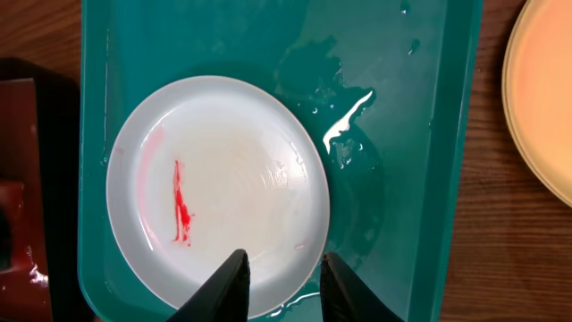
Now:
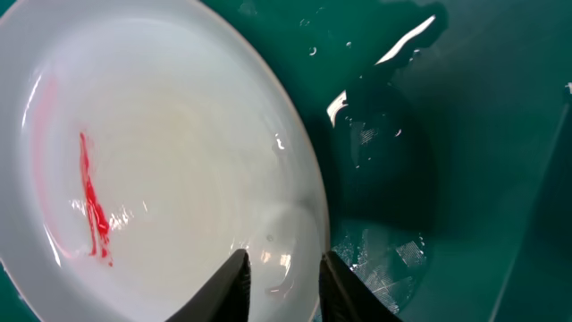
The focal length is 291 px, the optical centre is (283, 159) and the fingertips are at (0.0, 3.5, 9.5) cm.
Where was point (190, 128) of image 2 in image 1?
[248, 152]
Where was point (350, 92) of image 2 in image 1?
[334, 129]
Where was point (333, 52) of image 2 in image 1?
[325, 110]
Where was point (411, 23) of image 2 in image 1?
[360, 95]
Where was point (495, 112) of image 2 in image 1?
[403, 135]
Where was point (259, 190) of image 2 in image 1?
[289, 186]
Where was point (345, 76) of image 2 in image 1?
[331, 121]
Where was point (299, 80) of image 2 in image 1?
[308, 124]
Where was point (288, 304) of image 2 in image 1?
[307, 253]
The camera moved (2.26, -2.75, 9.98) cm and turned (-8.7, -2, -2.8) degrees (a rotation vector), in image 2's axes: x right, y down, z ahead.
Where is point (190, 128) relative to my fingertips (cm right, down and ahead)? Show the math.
Match in image 1: (248, 152)
Lens distortion: small
Corrected for the turn = (248, 152) rotated by (8.7, 2, 2.8) degrees = (259, 106)
Parallax in x = 259 - 190 = 69 px
Pixels from centre = 259 - 283 = -24 px
Depth = (focal length * move right - pixels from centre * move ahead) / parallax = (291 * 2.26 - (-24) * 9.98) / 69 = (657.66 - (-239.52)) / 69 = 897.18 / 69 = 13.0 cm
Right of the camera = (x - centre x) * depth / focal length = (190 - 283) * 13.0 / 291 = -4.2 cm
Down from the camera = (y - centre y) * depth / focal length = (128 - 159) * 13.0 / 291 = -1.4 cm
Offset = (right, down, depth) - fingertips = (-4.2, -1.4, 13.0) - (0.0, 3.5, 9.5) = (-4.2, -4.9, 3.5) cm
Would closing now pinch that exact spot? no
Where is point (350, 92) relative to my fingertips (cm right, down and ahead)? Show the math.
Match in image 1: (334, 129)
Lens distortion: small
Corrected for the turn = (334, 129) rotated by (8.7, 2, 2.8) degrees = (349, 86)
Parallax in y = 86 - 92 = -6 px, too small to triangulate
Estimated depth ~ 10.8 cm
Right of the camera = (x - centre x) * depth / focal length = (350 - 283) * 10.8 / 291 = 2.5 cm
Down from the camera = (y - centre y) * depth / focal length = (92 - 159) * 10.8 / 291 = -2.5 cm
Offset = (right, down, depth) - fingertips = (2.5, -2.5, 10.8) - (0.0, 3.5, 9.5) = (2.5, -6.0, 1.3) cm
Would closing now pinch that exact spot? no
